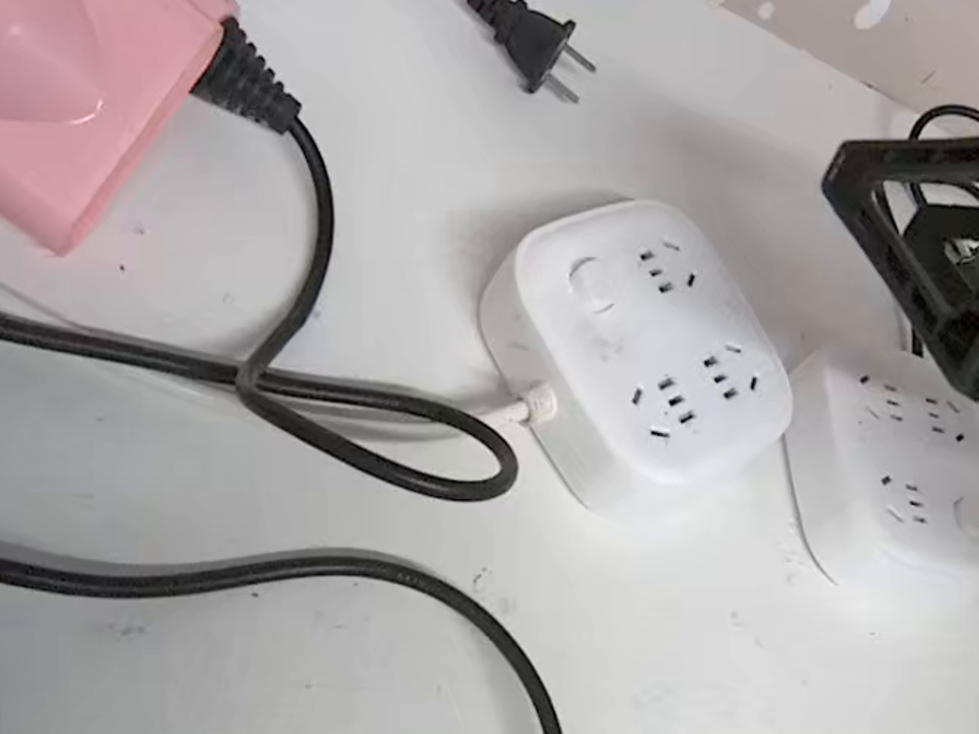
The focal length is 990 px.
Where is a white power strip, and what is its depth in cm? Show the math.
Position in the image: (620, 328)
Edge pixels: (557, 222), (707, 483)
Size in the image = √((707 - 557)² + (483 - 222)²) = 301 px
Physical size ≈ 9.6 cm
Distance = focal length × physical size / size in the image = 990 × 9.6 / 301 = 31.6 cm
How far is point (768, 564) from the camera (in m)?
0.369
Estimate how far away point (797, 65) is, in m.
0.522
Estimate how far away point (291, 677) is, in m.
0.255
